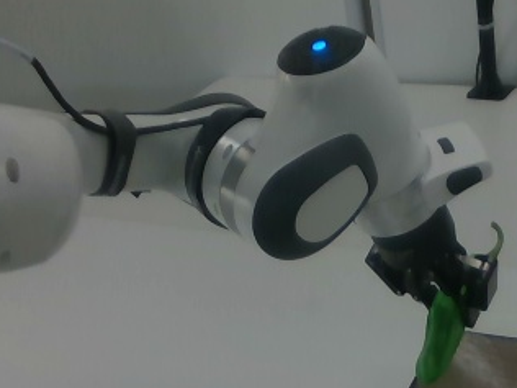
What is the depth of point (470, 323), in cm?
98.9
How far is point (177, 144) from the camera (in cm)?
80.1
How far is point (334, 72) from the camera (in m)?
0.73
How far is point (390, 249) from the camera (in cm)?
88.5
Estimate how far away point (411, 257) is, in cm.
88.8
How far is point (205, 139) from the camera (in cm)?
79.0
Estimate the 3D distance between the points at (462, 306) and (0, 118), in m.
0.50
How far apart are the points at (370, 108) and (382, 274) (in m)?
0.26
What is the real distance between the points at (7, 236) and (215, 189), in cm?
21.0
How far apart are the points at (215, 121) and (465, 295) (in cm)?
30.6
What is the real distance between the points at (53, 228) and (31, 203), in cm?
2.4
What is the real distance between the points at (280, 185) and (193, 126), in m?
0.11
